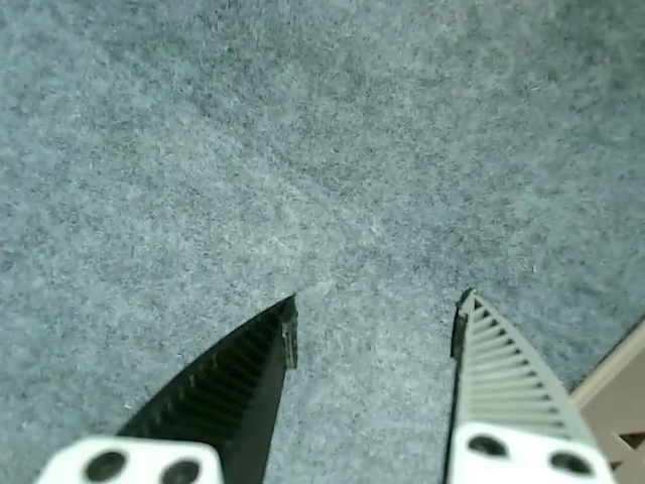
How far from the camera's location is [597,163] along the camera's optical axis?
18.0 cm

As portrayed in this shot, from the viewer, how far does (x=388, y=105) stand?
17.4 centimetres

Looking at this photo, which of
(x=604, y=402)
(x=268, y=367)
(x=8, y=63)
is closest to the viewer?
(x=268, y=367)

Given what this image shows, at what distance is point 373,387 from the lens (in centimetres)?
19.3

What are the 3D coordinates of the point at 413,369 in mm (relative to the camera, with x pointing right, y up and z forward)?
(39, -54, 193)

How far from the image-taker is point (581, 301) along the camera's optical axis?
190mm

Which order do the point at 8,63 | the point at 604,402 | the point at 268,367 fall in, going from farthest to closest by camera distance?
the point at 604,402
the point at 8,63
the point at 268,367

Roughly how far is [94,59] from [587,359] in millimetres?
230

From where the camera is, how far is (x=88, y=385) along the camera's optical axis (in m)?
0.189

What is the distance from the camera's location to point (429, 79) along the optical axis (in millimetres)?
173

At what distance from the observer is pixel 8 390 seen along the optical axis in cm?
18.8

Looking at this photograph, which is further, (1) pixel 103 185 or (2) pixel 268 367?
(1) pixel 103 185

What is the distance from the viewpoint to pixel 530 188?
0.181m

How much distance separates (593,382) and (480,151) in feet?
0.363

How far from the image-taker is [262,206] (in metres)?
0.179

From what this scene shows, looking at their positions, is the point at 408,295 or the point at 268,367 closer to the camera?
the point at 268,367

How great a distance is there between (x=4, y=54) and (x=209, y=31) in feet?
0.249

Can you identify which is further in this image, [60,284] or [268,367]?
[60,284]

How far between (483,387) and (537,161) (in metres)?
0.120

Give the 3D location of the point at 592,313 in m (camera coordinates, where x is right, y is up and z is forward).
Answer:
(0.113, -0.030, 0.191)

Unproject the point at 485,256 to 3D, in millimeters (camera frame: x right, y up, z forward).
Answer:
(67, -6, 185)

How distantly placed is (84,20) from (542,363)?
0.183 m

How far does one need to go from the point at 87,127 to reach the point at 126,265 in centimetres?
5.4
